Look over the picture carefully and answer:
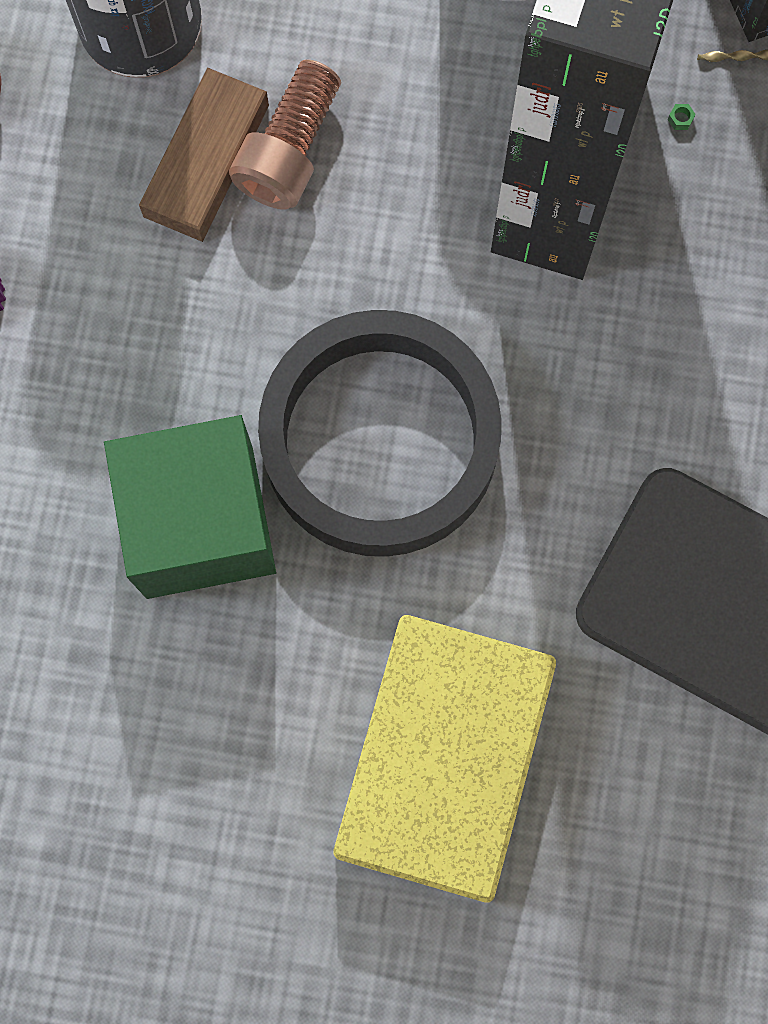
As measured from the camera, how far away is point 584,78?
0.53 m

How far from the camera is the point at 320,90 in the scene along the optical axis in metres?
0.69

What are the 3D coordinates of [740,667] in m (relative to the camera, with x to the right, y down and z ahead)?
(0.139, 0.061, 0.652)

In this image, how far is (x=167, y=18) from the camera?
672 millimetres

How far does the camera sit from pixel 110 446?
625 millimetres

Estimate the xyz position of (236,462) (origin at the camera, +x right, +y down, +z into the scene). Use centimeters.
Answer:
(-5.5, -1.8, 62.4)

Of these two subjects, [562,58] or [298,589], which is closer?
[562,58]

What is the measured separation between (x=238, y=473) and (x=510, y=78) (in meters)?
0.22

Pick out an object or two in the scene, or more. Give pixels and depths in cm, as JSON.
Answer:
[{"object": "box", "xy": [572, 125], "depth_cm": 56.1}, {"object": "sponge", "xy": [445, 758], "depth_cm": 62.7}]

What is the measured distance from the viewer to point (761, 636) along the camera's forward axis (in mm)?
654

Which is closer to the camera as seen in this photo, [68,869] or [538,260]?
[68,869]

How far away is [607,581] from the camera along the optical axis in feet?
2.16

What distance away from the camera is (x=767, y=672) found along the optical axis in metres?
0.65

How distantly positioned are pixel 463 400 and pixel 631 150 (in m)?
0.13

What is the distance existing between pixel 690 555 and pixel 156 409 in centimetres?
22.3

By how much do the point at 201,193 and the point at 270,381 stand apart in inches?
3.48

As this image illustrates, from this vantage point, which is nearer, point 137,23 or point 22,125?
point 137,23

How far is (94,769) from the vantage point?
653 millimetres
